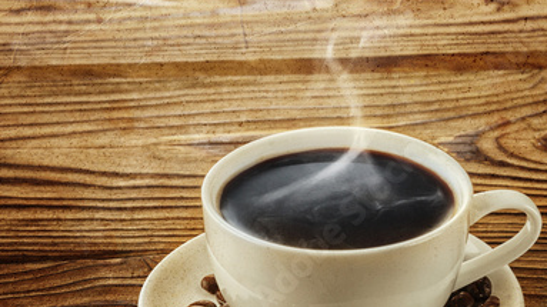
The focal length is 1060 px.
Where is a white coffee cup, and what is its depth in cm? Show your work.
Pixel: (353, 276)
Edges: (213, 267), (539, 233)
Size in pixels = √((539 - 213)² + (267 - 233)²) = 328 px
Physical size ≈ 11.5 cm
Depth = focal length · physical size / size in pixels = 1060 · 11.5 / 328 = 37.2 cm
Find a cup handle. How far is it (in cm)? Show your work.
Pixel: (510, 244)
Edges: (457, 289), (523, 194)
Size in pixels = √((523 - 457)² + (289 - 194)²) = 116 px
Physical size ≈ 4.3 cm
Depth = focal length · physical size / size in pixels = 1060 · 4.3 / 116 = 39.3 cm
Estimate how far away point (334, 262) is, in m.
0.354
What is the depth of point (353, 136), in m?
0.444
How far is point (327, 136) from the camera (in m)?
0.445
